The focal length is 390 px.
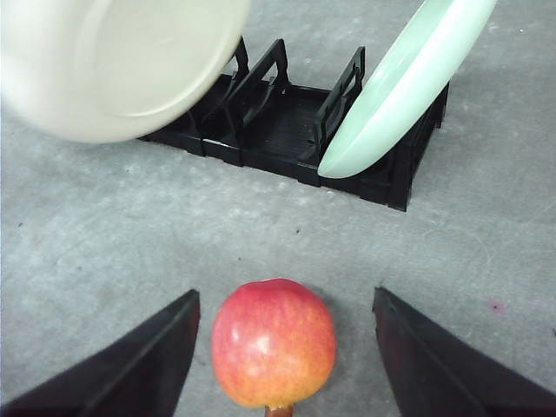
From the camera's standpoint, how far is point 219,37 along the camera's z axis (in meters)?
0.295

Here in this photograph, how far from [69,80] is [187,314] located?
206 mm

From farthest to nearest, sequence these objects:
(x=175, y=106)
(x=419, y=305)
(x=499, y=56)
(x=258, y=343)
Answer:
(x=499, y=56) → (x=175, y=106) → (x=419, y=305) → (x=258, y=343)

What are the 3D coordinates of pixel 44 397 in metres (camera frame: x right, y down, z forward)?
(-0.043, 0.034, 0.069)

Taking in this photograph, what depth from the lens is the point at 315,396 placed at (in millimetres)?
263

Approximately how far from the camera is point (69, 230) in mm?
396

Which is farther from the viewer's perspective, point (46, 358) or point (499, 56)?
point (499, 56)

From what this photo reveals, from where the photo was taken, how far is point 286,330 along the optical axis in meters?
0.221

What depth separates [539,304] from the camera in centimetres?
27.0

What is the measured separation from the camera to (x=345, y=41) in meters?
0.505

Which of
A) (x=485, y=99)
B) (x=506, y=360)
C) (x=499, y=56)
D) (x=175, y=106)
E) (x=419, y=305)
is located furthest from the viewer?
(x=499, y=56)

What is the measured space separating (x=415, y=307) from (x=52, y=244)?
0.341 meters

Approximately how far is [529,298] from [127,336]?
0.905 ft

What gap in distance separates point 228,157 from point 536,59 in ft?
1.115

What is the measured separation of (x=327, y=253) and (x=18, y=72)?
0.245m

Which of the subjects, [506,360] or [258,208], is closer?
[506,360]

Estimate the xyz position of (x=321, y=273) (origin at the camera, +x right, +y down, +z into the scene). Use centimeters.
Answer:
(2.9, 5.3, 31.6)

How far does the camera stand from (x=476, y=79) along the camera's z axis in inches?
16.34

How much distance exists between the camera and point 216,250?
0.348 metres

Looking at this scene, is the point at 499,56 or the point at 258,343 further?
the point at 499,56

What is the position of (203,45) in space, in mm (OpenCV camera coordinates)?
(-60, -119, 291)

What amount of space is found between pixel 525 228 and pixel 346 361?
0.564ft

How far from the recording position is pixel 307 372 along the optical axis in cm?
22.1
